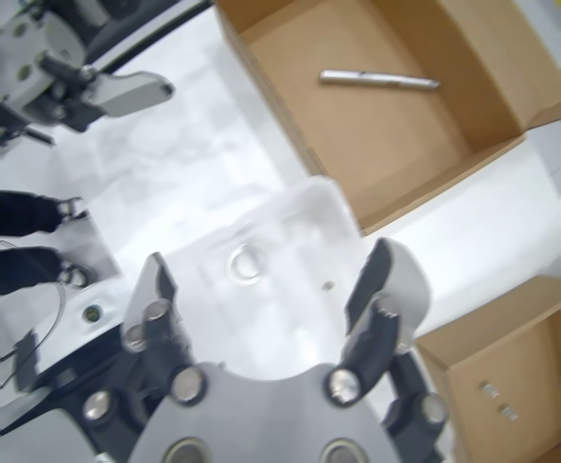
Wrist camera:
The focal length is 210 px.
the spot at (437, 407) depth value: 0.06 m
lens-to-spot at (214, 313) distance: 0.29 m
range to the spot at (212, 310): 0.29 m
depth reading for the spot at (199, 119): 0.28 m
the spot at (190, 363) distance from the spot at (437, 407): 0.08 m
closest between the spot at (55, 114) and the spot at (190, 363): The spot at (190, 363)
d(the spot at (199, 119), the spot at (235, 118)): 0.05 m
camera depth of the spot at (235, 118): 0.28 m
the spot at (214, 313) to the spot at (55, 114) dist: 0.26 m
